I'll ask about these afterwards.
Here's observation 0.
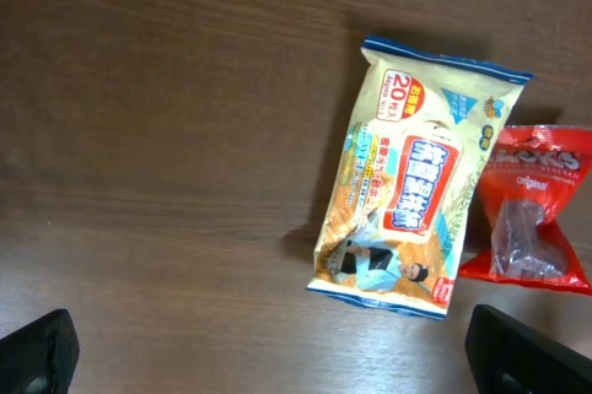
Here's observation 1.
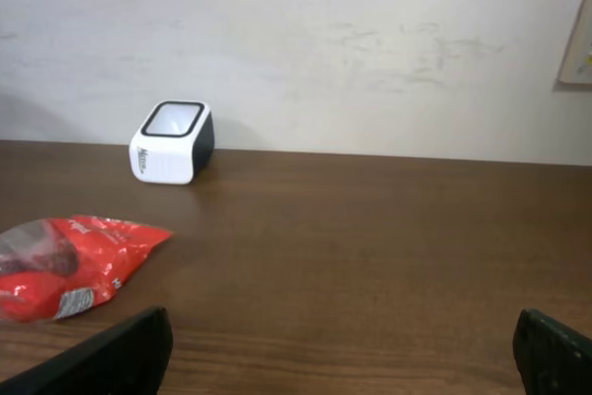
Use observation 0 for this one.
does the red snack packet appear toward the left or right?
right
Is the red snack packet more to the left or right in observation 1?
left
